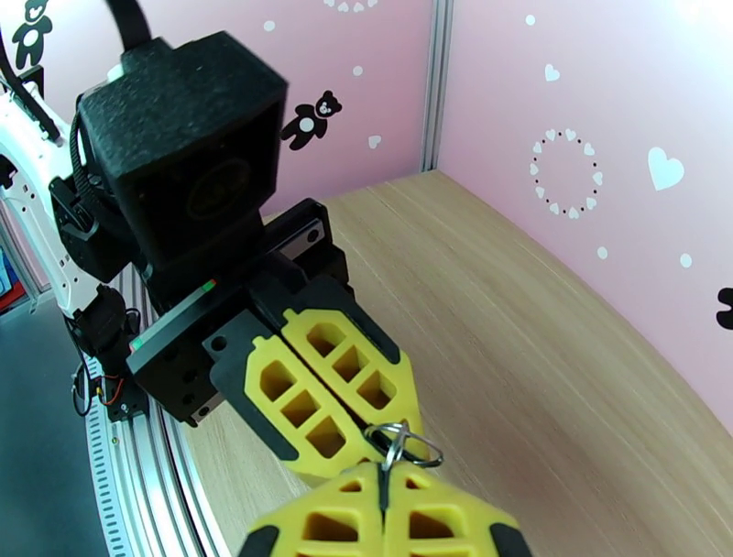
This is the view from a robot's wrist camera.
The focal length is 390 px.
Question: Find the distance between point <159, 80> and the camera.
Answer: 2.4 inches.

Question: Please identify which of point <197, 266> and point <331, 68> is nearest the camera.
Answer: Point <197, 266>.

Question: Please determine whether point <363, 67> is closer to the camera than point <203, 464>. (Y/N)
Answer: N.

